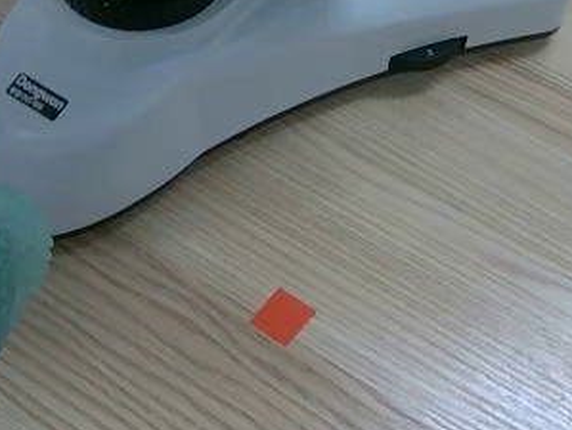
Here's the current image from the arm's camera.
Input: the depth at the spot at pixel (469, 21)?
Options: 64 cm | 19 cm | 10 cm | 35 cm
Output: 35 cm
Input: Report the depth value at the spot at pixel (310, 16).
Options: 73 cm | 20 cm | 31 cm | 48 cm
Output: 31 cm
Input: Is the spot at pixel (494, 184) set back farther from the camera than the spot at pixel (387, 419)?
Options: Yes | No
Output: Yes
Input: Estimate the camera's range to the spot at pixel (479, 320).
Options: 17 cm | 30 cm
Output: 30 cm
